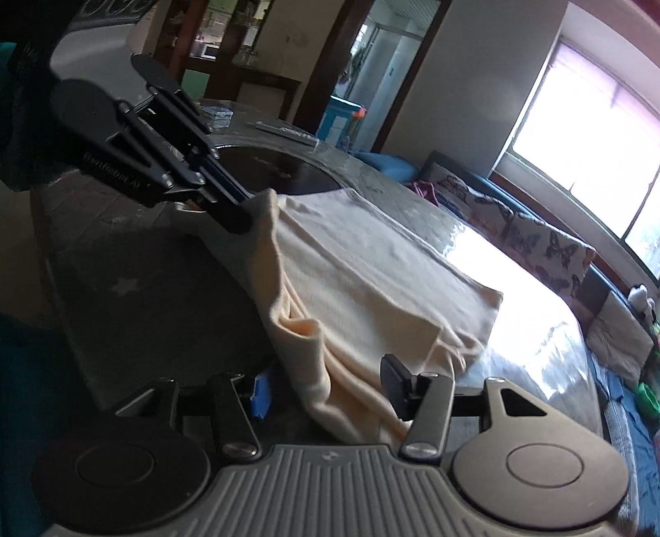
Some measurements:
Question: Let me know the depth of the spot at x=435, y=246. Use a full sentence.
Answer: From where the picture was taken, the spot at x=435, y=246 is about 45.5 cm away.

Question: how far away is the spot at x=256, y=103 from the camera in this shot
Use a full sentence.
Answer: The spot at x=256, y=103 has a depth from the camera of 243.0 cm.

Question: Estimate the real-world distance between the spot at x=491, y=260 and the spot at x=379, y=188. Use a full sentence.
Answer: distance from the spot at x=491, y=260 to the spot at x=379, y=188 is roughly 26.4 cm

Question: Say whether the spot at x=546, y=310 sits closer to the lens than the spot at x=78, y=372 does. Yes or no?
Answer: No

